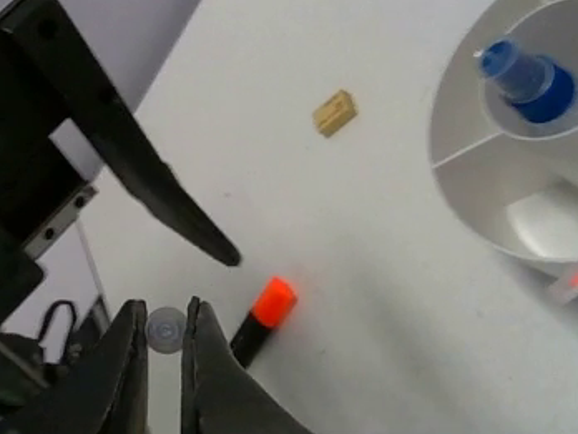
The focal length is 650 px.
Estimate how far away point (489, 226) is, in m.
0.334
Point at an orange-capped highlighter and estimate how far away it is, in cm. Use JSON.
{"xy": [274, 303], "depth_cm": 50.6}
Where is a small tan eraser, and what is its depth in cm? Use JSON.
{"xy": [337, 108], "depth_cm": 50.9}
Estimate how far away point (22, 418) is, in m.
0.083
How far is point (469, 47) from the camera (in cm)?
32.8
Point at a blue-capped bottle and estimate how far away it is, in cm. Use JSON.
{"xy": [552, 98], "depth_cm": 24.6}
